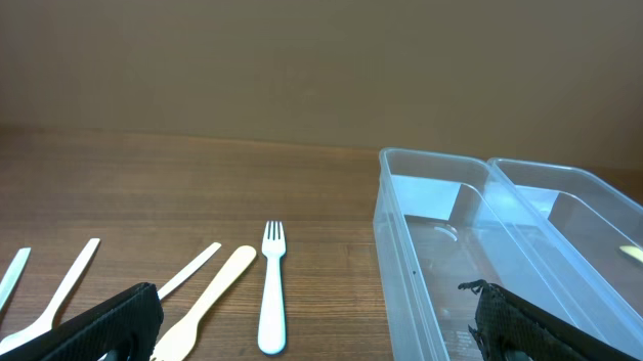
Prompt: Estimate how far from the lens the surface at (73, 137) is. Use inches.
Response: About 21.2 in.

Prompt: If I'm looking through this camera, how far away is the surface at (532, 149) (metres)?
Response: About 0.660 m.

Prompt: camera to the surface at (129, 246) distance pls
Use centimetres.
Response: About 34.2 cm.

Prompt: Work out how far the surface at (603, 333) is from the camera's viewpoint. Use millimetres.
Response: About 229 mm.

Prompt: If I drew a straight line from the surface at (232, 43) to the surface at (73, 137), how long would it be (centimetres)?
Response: About 30.4 cm.

